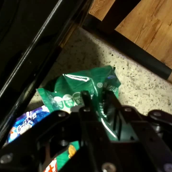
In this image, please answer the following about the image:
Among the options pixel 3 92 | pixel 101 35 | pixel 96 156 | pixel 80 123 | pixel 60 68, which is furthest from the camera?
pixel 101 35

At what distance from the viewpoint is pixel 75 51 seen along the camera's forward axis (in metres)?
0.241

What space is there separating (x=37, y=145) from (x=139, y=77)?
19.9 cm

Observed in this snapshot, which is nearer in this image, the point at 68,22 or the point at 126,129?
the point at 126,129

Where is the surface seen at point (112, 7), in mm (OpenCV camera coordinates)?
(115, -341, 779)

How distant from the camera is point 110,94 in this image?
0.165 meters

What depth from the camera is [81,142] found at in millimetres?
108

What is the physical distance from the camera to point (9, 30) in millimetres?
173

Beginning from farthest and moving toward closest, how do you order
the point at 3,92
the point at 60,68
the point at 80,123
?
1. the point at 60,68
2. the point at 3,92
3. the point at 80,123

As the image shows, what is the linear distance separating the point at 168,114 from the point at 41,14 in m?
0.149

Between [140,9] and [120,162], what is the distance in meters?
1.299

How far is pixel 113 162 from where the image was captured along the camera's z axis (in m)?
0.074

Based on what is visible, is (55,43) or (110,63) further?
(110,63)

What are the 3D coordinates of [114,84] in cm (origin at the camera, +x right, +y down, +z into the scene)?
(2.9, -0.1, 18.3)

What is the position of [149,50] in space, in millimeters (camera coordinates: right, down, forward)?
(411, -234, 1202)

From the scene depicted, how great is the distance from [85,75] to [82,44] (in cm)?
8.4

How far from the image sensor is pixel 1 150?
85mm

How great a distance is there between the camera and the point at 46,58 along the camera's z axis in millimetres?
176

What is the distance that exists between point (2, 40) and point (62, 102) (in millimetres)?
89

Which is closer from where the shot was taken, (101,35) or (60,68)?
(60,68)

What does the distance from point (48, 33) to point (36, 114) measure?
0.101m

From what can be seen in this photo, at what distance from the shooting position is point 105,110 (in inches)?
6.72

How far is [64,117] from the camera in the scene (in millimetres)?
117
